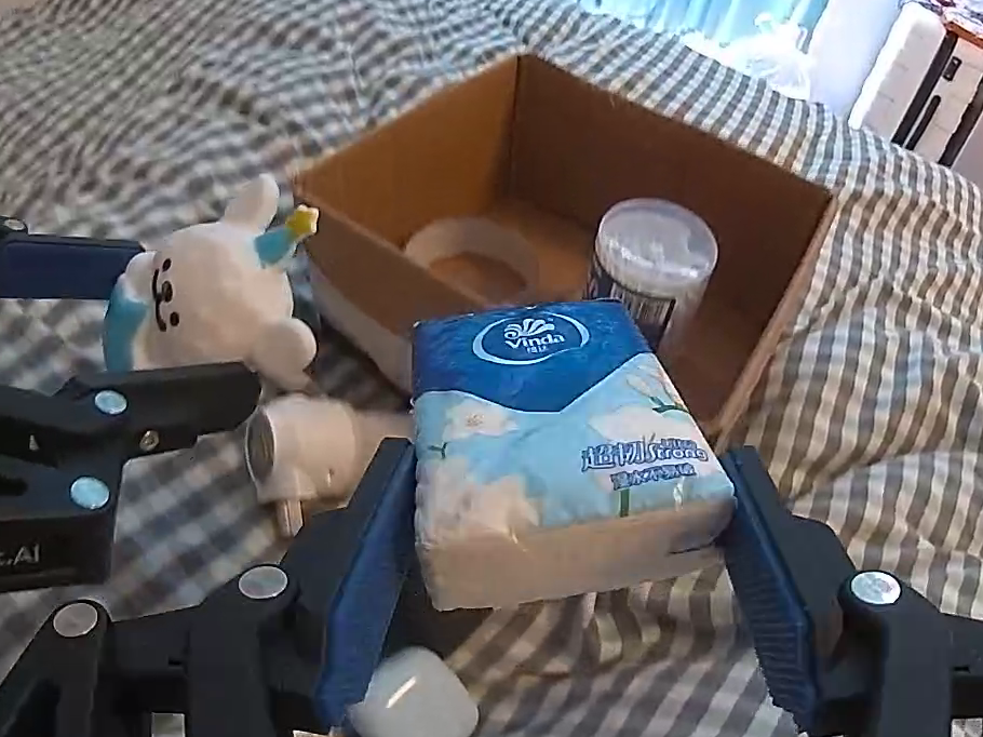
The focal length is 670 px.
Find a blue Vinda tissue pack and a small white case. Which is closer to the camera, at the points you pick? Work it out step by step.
Blue Vinda tissue pack: pixel (561, 434), depth ~ 11.5 cm
Small white case: pixel (415, 705), depth ~ 22.1 cm
Compare the depths: 11.5 < 22.1
Answer: blue Vinda tissue pack
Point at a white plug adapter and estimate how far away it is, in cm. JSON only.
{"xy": [312, 440], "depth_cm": 25.8}
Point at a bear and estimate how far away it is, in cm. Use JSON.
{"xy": [215, 294], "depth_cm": 14.5}
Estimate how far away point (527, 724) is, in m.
0.236
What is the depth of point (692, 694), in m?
0.227
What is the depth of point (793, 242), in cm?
37.6
